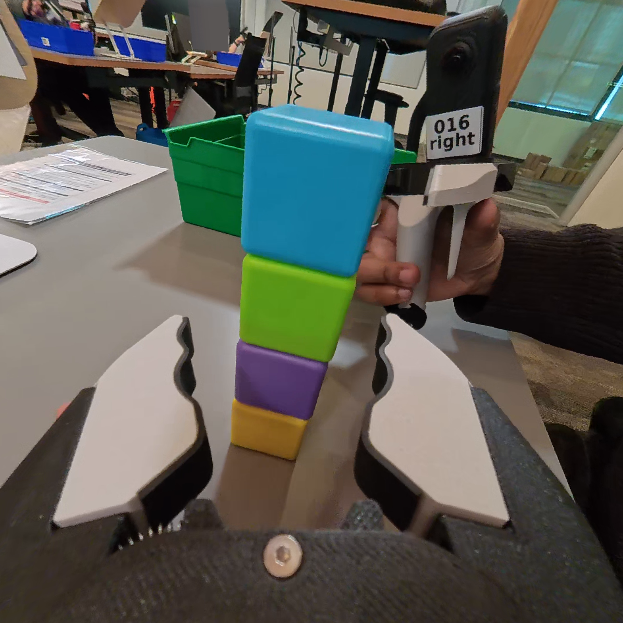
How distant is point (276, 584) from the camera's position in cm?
4.3

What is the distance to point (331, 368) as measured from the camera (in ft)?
0.838

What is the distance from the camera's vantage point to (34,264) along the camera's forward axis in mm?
292

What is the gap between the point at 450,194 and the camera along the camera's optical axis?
0.149 metres

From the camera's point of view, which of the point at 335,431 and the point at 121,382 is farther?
the point at 335,431

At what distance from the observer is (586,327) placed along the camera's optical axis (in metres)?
0.293

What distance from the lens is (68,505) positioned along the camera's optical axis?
0.054 m

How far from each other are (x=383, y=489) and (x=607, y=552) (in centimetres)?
26.2

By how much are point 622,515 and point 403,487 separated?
0.275 m

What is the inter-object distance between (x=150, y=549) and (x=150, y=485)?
0.015 metres

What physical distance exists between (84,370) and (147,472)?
7.55 inches

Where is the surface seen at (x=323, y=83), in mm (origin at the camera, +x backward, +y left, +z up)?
(-5324, -140, 3476)

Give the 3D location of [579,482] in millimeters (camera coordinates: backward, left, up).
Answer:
(-270, -219, -144)

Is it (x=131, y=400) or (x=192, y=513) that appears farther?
(x=131, y=400)

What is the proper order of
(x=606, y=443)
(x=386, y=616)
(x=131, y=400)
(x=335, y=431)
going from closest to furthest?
1. (x=386, y=616)
2. (x=131, y=400)
3. (x=335, y=431)
4. (x=606, y=443)

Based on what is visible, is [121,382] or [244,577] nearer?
[244,577]

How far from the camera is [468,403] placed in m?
0.084

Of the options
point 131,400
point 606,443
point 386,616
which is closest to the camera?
point 386,616

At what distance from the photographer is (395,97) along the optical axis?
1.950m

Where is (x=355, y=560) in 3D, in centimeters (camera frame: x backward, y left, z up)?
(-4.7, -0.7, -3.9)

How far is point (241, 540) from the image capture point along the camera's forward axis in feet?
0.157

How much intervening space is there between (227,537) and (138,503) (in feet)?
0.067

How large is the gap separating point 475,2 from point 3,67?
19.993 feet
